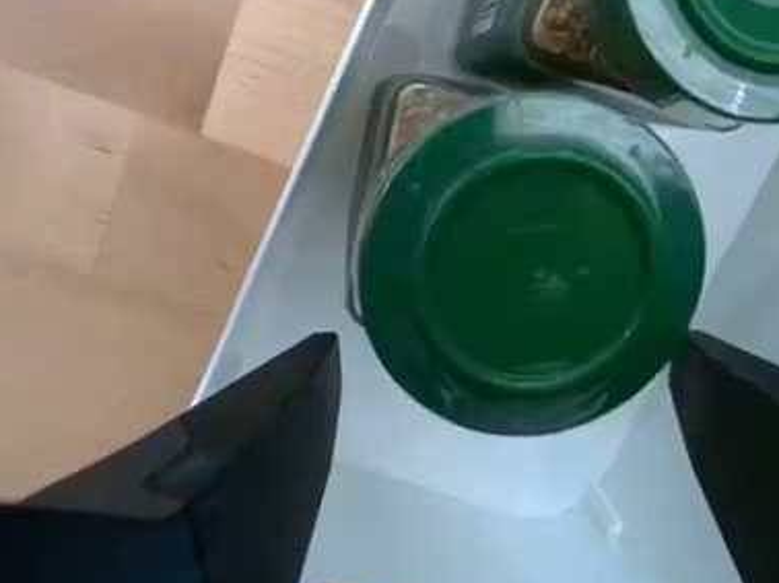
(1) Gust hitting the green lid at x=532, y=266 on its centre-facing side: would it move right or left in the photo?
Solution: right
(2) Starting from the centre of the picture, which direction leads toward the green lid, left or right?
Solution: right
